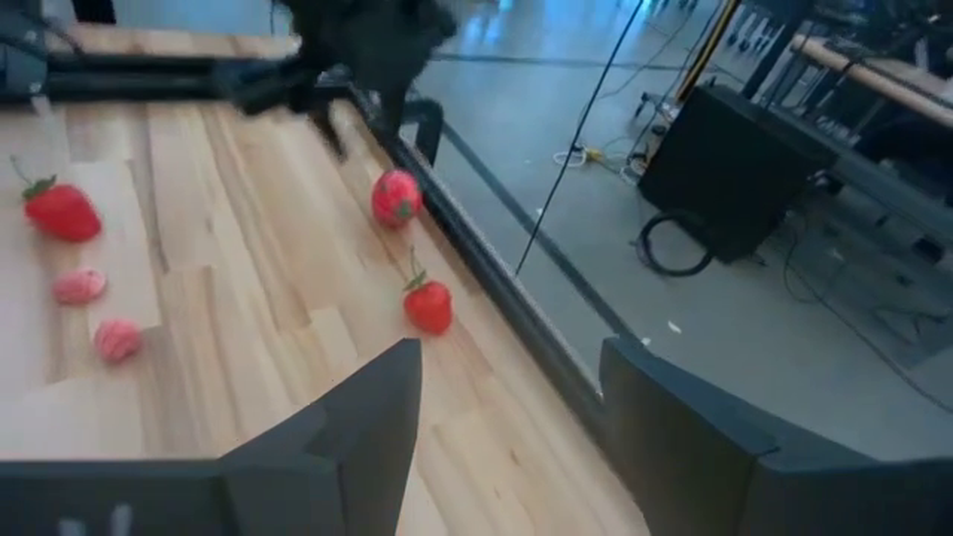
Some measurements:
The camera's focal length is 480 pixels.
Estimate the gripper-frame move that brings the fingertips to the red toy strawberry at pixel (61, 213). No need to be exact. left 31 centimeters / down 3 centimeters / forward 25 centimeters
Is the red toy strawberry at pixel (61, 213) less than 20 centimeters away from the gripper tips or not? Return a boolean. false
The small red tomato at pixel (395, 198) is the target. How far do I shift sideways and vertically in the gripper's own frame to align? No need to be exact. left 8 centimeters / down 4 centimeters
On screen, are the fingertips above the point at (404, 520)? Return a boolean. true
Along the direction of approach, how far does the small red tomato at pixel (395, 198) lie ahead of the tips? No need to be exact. 34 centimeters
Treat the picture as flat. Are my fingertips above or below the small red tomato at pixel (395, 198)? below
